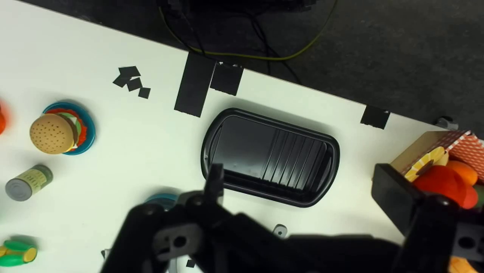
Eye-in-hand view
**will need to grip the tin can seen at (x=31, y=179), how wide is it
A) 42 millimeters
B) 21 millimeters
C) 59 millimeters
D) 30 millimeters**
A)

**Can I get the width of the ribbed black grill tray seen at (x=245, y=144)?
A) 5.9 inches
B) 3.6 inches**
A)

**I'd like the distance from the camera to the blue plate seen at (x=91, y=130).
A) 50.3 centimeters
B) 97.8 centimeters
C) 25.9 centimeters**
A)

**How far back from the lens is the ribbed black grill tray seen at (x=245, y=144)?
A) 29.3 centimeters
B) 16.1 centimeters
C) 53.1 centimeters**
C)

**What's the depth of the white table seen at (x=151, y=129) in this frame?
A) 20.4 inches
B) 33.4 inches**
A)

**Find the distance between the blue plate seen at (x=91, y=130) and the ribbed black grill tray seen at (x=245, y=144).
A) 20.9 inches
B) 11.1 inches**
B)

